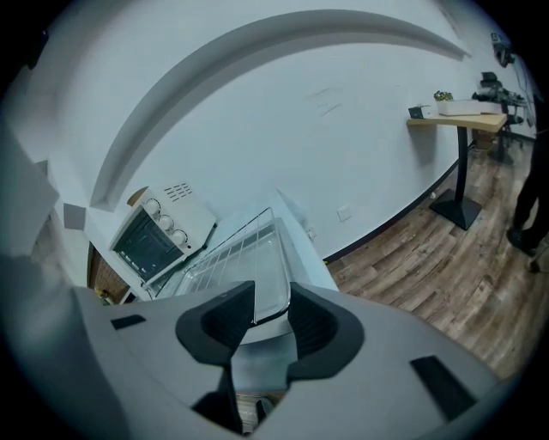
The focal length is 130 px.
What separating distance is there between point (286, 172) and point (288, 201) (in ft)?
0.508

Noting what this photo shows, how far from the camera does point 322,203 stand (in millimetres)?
704

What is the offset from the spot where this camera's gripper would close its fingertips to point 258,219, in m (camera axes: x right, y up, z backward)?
(-0.039, 0.050, -0.287)

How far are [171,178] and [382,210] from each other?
134.5cm

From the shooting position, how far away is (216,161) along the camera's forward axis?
0.581 metres

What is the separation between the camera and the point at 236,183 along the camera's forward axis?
2.077ft

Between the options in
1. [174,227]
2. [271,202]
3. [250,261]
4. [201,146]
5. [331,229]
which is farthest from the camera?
[331,229]

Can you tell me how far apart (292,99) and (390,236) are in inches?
44.38

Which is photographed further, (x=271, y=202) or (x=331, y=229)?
(x=331, y=229)

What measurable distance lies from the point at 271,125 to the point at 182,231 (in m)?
0.578

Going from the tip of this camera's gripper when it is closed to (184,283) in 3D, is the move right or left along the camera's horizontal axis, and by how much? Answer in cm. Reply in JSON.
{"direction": "left", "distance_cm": 21.8}

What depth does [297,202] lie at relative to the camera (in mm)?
695

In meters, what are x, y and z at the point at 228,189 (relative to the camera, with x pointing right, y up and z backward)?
(-0.233, 0.151, -0.643)

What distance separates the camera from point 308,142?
57.0 cm

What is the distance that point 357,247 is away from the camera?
2.899ft

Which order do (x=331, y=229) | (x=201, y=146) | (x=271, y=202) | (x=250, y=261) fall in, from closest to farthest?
1. (x=250, y=261)
2. (x=271, y=202)
3. (x=201, y=146)
4. (x=331, y=229)

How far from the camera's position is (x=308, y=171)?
629 mm

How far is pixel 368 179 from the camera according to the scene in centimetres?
65.5

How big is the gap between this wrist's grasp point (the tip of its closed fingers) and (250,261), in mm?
122

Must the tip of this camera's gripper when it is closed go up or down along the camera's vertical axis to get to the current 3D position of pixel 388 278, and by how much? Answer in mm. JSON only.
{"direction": "down", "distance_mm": 340}

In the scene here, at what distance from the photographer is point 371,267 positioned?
757 millimetres

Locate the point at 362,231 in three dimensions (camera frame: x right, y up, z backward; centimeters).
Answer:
(62.3, -9.1, -80.7)

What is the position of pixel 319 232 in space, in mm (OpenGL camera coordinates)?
(287, -86, -783)

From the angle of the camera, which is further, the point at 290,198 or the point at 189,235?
the point at 290,198

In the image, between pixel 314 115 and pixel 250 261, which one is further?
pixel 314 115

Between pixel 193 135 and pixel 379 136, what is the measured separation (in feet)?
3.323

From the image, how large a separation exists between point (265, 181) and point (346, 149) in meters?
0.464
